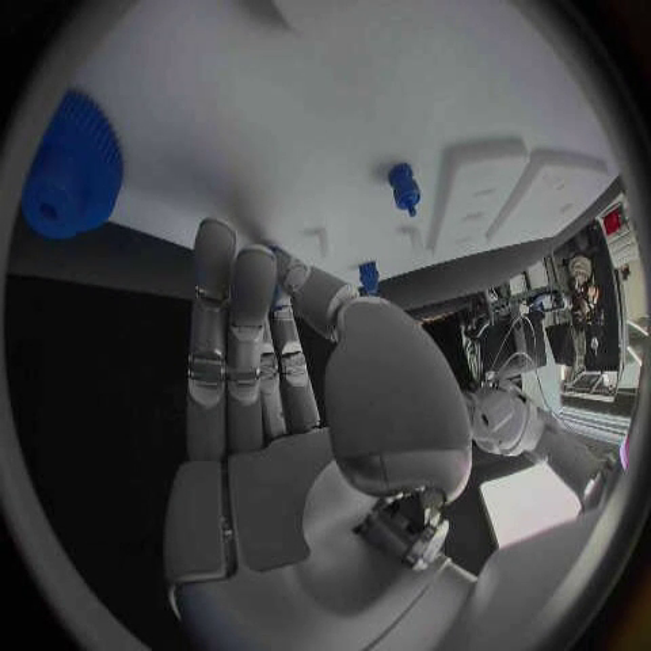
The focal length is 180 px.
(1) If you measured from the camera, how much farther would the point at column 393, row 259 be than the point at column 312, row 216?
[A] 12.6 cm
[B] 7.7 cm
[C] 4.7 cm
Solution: B
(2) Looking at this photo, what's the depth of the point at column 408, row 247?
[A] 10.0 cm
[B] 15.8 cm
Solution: B
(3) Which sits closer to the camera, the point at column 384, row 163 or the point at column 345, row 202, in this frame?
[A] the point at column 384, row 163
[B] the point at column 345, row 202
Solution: A
